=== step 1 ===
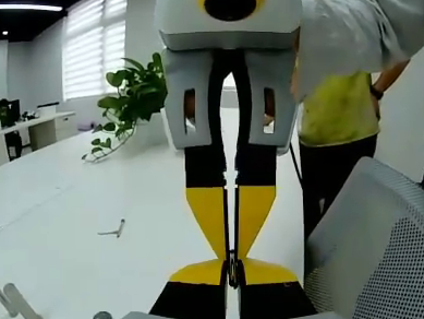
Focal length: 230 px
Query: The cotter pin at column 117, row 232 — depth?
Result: approximately 363 millimetres
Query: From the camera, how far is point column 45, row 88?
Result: approximately 3548 millimetres
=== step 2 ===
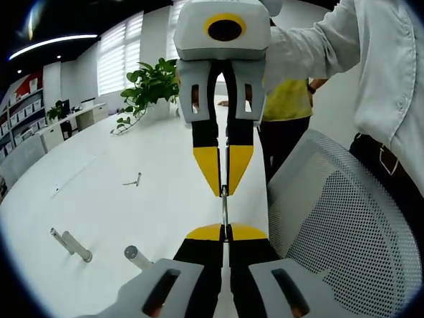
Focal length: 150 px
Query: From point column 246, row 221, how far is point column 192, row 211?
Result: approximately 100 millimetres
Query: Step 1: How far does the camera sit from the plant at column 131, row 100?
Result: approximately 777 millimetres
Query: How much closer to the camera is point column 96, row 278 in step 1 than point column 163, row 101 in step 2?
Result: 479 millimetres
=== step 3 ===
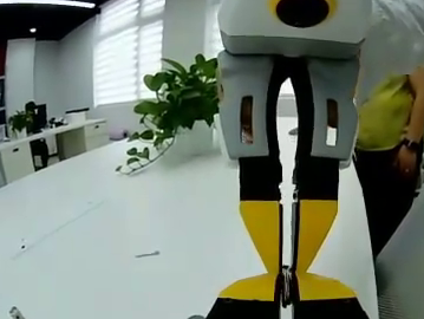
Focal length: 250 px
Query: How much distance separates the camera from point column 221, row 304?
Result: approximately 78 millimetres
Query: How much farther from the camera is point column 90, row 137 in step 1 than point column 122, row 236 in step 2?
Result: 910 millimetres
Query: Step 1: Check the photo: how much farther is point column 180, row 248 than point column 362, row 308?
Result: approximately 164 millimetres
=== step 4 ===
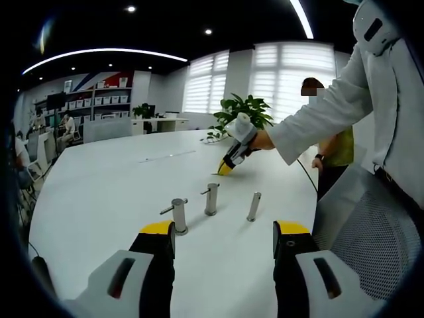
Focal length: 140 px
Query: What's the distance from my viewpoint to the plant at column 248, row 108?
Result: approximately 923 millimetres
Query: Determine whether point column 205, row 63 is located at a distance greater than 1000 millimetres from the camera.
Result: yep
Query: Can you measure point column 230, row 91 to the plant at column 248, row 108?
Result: approximately 2250 millimetres
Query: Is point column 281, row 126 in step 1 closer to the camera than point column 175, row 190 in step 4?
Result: yep
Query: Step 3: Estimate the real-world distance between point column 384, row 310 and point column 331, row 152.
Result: approximately 239 millimetres
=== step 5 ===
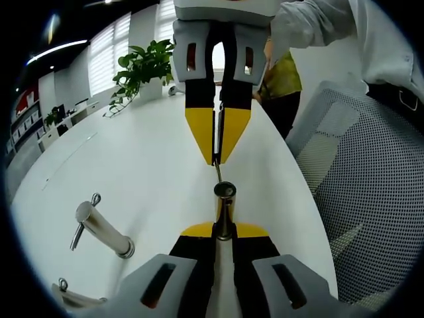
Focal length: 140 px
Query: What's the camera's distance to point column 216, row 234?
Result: approximately 107 millimetres
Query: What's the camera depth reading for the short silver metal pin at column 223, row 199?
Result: approximately 80 millimetres
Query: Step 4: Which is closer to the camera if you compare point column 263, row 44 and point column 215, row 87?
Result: point column 263, row 44
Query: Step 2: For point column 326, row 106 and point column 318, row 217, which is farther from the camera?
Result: point column 326, row 106
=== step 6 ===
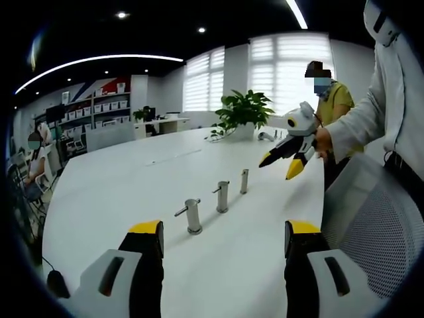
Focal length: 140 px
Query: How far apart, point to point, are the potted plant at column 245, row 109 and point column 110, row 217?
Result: approximately 850 millimetres
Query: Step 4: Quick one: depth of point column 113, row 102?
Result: approximately 3352 millimetres
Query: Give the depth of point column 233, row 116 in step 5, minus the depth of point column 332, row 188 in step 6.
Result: -206 millimetres
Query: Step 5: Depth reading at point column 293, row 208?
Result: approximately 137 millimetres
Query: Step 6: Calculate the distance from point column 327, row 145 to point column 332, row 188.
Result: approximately 133 millimetres
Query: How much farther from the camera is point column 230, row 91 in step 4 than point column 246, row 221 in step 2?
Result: 2597 millimetres
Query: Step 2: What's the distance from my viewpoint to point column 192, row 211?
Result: approximately 267 millimetres
